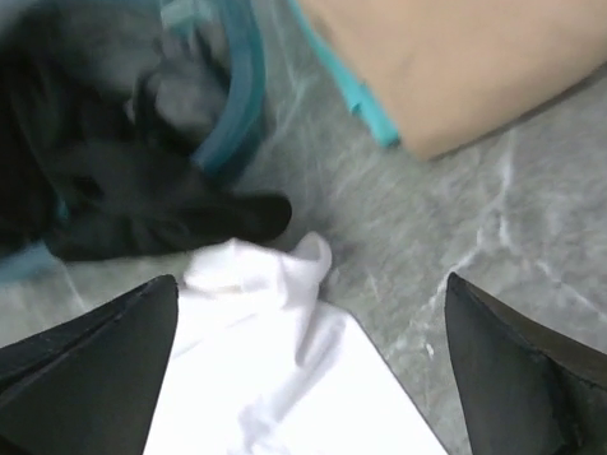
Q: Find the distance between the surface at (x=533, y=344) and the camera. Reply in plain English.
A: Around 9.1 cm.
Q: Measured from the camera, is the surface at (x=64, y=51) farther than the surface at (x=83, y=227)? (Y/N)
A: Y
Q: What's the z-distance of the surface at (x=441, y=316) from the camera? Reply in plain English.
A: The depth is 33.0 cm.
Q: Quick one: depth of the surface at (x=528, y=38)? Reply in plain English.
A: 30.2 cm.
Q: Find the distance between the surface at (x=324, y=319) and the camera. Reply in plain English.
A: It's about 35.6 cm away.
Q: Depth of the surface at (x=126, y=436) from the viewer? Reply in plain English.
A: It's about 11.4 cm away.
